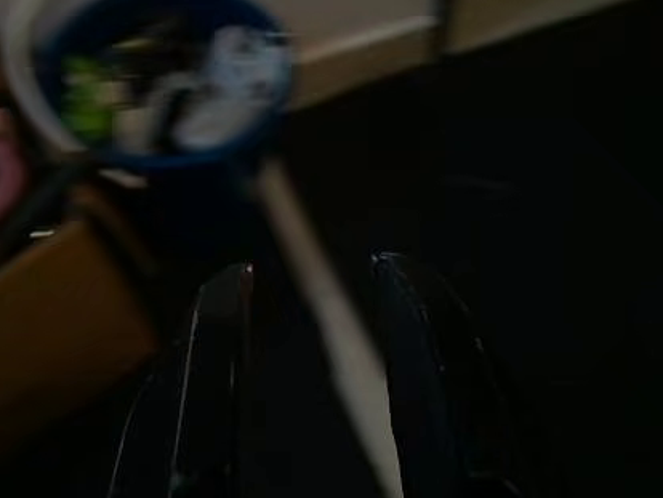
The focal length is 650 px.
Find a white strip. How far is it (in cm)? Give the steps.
Pixel: (356, 367)
Edge pixels: (328, 355), (368, 339)
Size in the image = sqrt((368 - 328)**2 + (355 - 339)**2) = 43 px
Actual size ~ 5.7 cm
Depth = focal length * actual size / size in the image = 650 * 5.7 / 43 = 86.2 cm
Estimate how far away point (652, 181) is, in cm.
93.5
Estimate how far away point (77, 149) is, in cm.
68.0
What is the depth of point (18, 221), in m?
0.627
